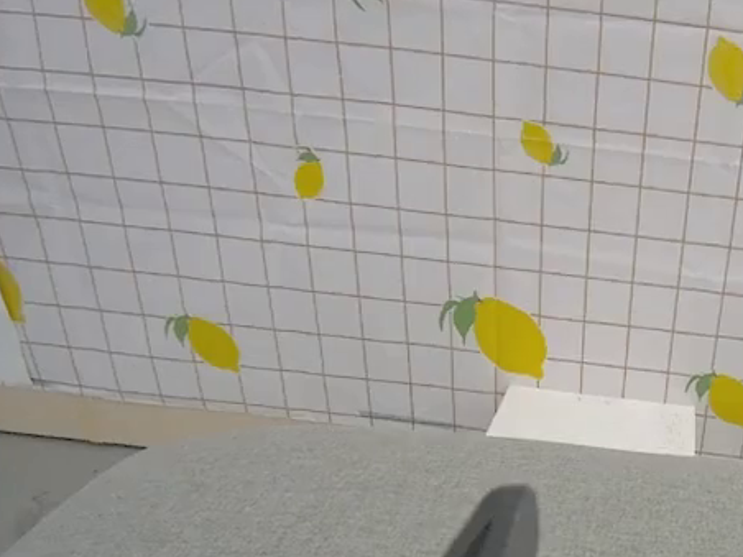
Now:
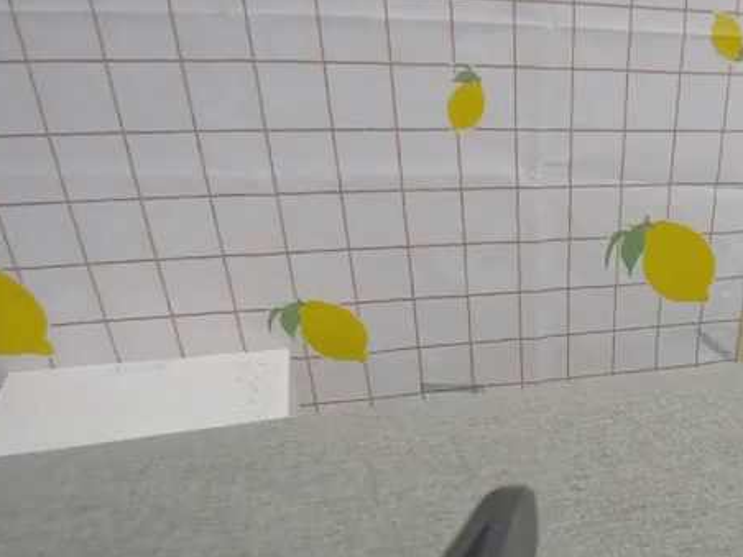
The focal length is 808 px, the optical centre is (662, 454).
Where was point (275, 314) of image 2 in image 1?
[693, 379]
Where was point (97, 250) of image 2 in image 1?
[593, 313]
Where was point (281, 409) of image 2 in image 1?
[688, 451]
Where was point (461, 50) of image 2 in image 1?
out of view
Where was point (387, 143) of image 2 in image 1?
out of view
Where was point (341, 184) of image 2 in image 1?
out of view
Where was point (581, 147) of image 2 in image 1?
out of view
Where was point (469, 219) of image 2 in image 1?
out of view
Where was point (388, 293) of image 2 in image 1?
out of view
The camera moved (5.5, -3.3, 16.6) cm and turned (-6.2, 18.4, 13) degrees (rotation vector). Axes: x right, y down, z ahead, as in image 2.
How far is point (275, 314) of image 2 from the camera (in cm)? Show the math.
In image 1: (693, 379)
Lens distortion: small
Without the rotation = (693, 379) rotated by (6.2, -18.4, -13) degrees = (398, 310)
Parallax in x = 398 - 275 = 123 px
Pixels from centre = 398 - 662 = -264 px
Depth = (focal length * move right - pixels from centre * move ahead) / parallax = (808 * 5.5 - (-264) * 16.6) / 123 = (4444 - (-4382.4)) / 123 = 8826.4 / 123 = 71.8 cm
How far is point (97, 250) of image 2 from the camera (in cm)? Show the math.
In image 1: (593, 313)
Lens distortion: too large to triangulate
Depth ~ 63.2 cm
